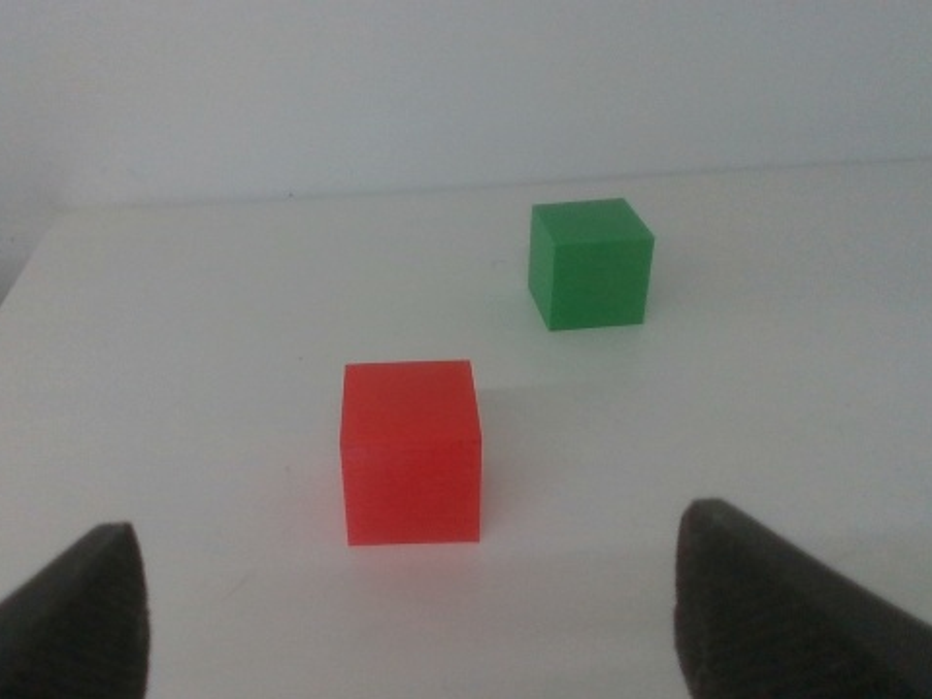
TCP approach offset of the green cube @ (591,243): 0.306m
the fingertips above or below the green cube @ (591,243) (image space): below
